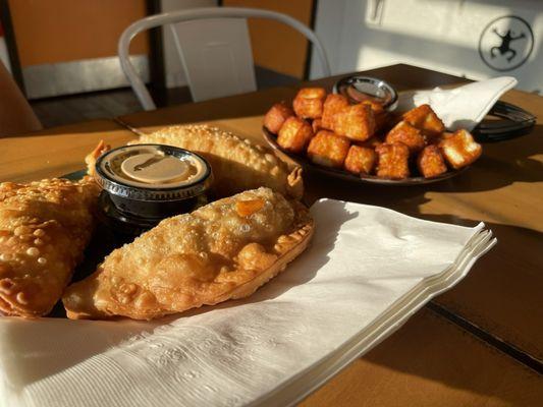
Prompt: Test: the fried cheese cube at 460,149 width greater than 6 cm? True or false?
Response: false

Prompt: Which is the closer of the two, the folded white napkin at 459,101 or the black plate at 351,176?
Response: the black plate

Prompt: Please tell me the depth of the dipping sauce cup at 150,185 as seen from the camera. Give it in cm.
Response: 42.9 cm

